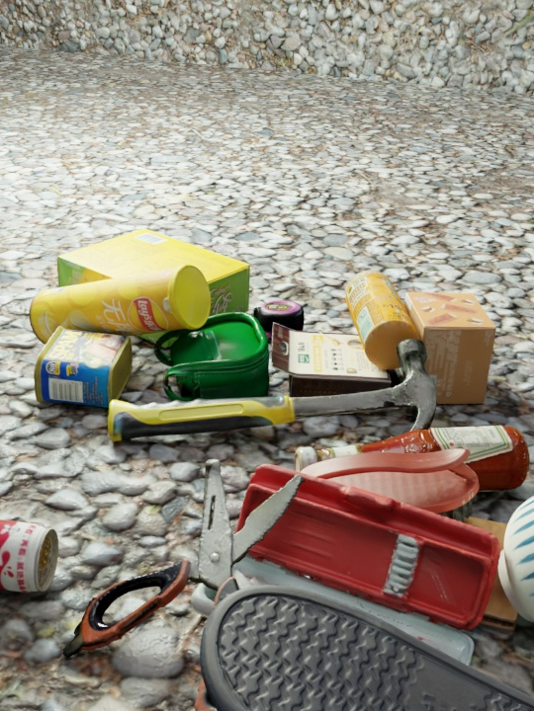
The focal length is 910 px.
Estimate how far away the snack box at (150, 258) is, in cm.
117.9
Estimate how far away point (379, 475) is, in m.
0.716
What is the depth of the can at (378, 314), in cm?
99.4
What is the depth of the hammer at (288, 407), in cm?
89.3
